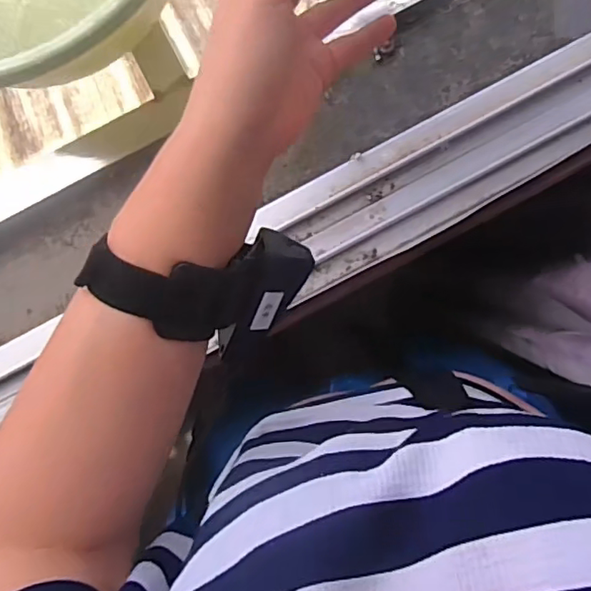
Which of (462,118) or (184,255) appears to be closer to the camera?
(184,255)

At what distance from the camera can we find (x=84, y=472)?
26.2 centimetres

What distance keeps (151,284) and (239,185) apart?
58 mm

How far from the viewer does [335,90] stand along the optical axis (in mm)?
452

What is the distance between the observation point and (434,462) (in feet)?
0.77

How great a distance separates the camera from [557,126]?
38.7cm

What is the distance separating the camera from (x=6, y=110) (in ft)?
5.26

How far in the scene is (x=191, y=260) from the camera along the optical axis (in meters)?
0.25

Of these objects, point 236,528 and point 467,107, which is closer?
point 236,528

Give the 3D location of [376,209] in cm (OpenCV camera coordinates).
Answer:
(6.0, -6.8, 41.0)

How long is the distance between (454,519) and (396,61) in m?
0.36

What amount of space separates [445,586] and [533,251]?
0.63 meters

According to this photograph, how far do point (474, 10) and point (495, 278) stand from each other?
39.1 centimetres

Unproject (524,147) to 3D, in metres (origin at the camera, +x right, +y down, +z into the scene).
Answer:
(0.164, -0.110, 0.396)

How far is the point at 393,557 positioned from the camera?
8.26 inches

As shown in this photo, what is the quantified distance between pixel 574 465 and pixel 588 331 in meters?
0.37

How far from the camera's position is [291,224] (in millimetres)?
404

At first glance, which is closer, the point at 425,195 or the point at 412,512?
the point at 412,512

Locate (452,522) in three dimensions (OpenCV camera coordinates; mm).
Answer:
(56, 76, 215)

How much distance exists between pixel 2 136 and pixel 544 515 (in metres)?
1.74

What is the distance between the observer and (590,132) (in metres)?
0.38

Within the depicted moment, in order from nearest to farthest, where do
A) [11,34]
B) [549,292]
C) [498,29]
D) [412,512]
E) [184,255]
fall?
[412,512]
[184,255]
[11,34]
[498,29]
[549,292]

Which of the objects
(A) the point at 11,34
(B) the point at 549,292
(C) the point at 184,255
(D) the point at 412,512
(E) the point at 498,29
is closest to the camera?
(D) the point at 412,512
